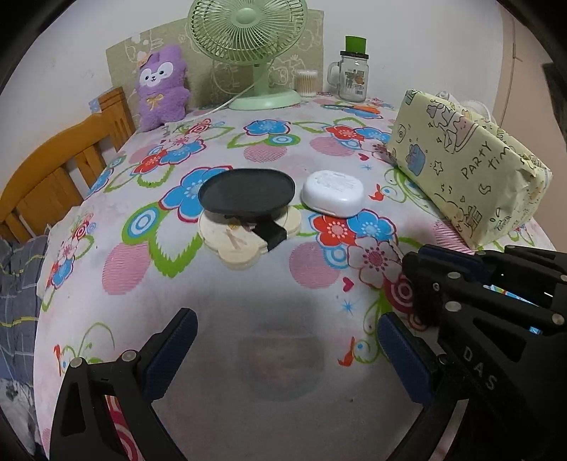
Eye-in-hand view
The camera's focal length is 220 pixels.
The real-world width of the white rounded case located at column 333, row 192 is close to 5 centimetres.
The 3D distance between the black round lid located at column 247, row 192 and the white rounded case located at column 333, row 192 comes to 6 centimetres.
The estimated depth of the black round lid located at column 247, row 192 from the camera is 15 centimetres.
